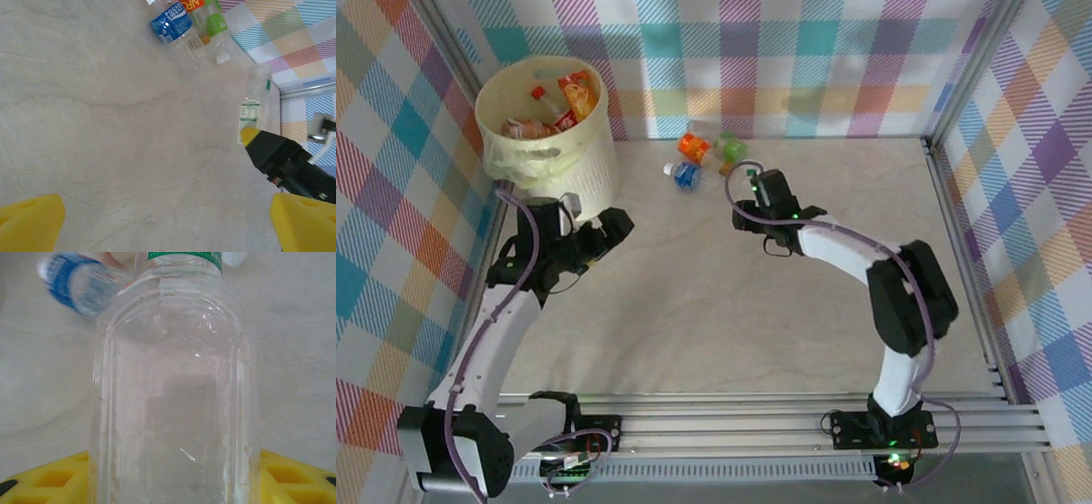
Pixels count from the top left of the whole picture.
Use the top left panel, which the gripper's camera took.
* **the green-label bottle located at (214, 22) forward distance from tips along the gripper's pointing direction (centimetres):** 43
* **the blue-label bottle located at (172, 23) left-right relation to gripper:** right
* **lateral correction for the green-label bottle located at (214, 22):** right
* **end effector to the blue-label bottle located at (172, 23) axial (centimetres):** 32
